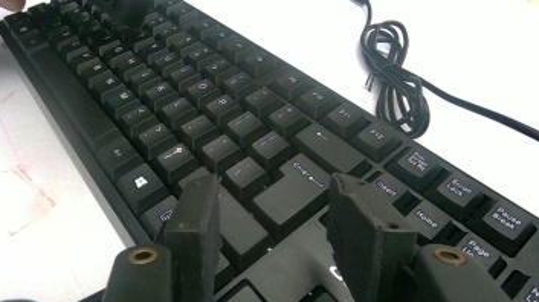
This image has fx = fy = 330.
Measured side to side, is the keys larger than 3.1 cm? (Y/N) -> N
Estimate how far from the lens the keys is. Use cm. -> 17.0
